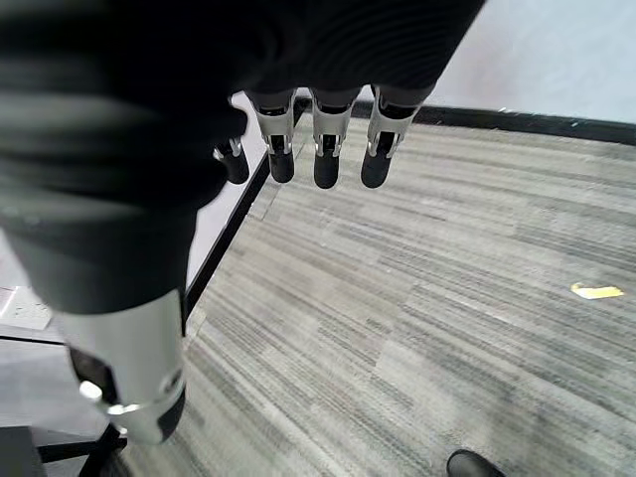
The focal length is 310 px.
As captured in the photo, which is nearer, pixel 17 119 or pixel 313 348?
pixel 17 119

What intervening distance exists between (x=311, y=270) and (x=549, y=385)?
1.563ft

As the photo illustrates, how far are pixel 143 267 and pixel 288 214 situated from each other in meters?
0.792

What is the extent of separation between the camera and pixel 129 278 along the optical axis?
60 millimetres

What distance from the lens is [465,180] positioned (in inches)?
25.27

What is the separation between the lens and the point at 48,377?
2.212ft

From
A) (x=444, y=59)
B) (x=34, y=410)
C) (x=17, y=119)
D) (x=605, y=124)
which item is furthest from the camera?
(x=34, y=410)

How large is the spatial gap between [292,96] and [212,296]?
0.811 m

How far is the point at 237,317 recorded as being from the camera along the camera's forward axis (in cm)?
81.0

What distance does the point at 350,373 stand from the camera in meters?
0.620

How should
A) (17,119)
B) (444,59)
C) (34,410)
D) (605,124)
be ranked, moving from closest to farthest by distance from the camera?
(17,119) < (444,59) < (605,124) < (34,410)

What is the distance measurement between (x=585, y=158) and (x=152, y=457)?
45.06 inches

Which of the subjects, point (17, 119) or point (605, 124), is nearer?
point (17, 119)

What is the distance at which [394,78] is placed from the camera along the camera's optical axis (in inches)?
3.17

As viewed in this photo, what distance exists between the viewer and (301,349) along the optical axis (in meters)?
0.687

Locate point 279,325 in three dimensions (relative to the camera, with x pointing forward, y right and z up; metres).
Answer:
(0.736, -0.051, -0.172)

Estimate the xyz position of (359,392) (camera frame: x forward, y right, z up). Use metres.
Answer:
(0.601, 0.112, -0.269)

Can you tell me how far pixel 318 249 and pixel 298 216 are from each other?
0.408 ft

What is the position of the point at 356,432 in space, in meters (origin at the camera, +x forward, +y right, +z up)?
(0.580, 0.102, -0.335)

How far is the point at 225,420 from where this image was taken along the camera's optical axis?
72.0 centimetres

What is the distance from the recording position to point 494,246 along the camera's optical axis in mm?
577

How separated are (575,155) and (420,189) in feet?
0.876

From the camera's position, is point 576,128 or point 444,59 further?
point 576,128
